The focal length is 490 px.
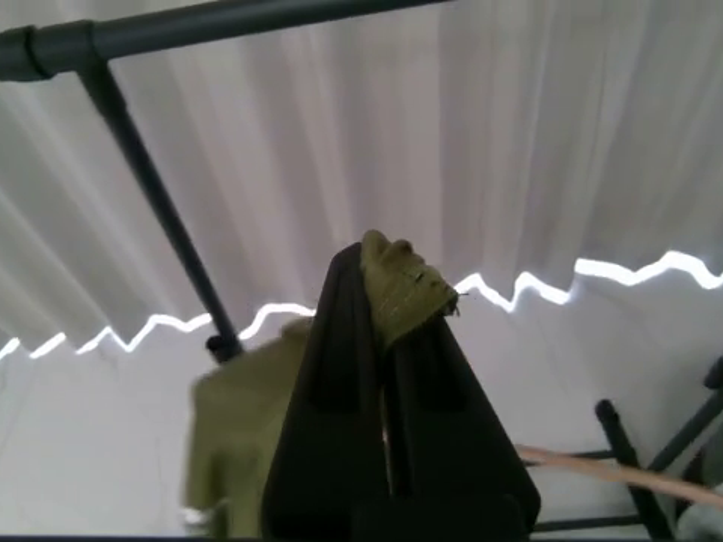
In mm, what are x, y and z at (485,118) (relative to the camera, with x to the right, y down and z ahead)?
(283, -350, 1128)

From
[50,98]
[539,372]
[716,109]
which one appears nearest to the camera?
[50,98]

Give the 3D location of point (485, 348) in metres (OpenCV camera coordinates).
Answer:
(0.359, 0.226, 1.430)

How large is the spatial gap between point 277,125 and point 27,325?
1.08 meters

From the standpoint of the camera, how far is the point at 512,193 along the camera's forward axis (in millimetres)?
1267

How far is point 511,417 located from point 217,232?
92.2cm

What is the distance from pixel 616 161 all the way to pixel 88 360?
1.66 meters

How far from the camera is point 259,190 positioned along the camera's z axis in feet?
4.00

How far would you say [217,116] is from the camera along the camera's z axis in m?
1.06

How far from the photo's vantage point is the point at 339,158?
1.16m

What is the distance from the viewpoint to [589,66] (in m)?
1.05

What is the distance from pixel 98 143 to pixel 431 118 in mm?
755

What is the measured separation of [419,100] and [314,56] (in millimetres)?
251

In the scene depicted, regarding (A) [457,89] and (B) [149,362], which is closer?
(A) [457,89]

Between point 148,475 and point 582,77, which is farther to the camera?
point 148,475

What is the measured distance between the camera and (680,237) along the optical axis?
146.4 centimetres

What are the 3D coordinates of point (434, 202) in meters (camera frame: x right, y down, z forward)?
(0.191, -0.179, 1.287)

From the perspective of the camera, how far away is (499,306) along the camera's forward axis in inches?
59.89

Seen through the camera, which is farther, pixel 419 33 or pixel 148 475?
pixel 148 475

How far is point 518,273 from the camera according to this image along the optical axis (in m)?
1.48

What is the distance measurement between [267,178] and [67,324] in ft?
2.80

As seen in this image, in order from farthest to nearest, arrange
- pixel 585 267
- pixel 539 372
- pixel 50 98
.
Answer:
1. pixel 585 267
2. pixel 539 372
3. pixel 50 98

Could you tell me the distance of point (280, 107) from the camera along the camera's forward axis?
106.2 cm
